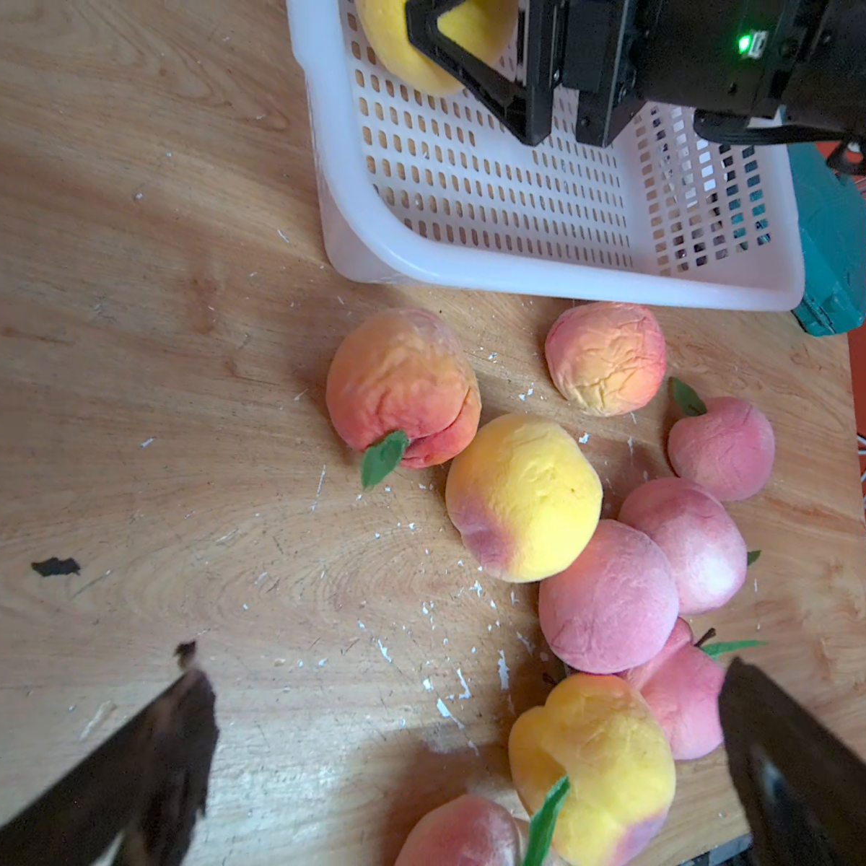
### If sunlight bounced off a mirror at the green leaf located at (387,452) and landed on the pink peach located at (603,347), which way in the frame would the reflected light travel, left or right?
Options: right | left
right

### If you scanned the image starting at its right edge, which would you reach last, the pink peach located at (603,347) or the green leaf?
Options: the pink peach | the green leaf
the green leaf

